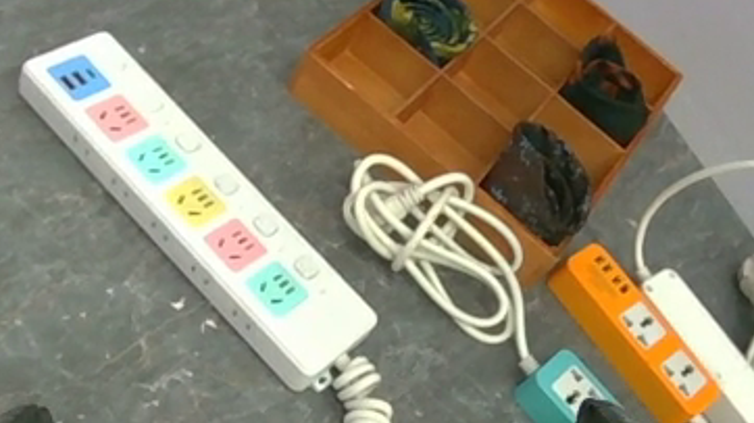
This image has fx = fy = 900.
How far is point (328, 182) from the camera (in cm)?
71.4
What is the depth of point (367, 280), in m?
0.679
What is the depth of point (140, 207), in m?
0.616
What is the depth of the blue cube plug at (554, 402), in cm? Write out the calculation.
True size ≈ 5.6 cm
Opposite edges: (535, 420), (590, 372)
Size in the image = √((590 − 535)² + (420 − 372)²) = 73 px
Depth = focal length × true size / size in the image = 900 × 5.6 / 73 = 69.0 cm
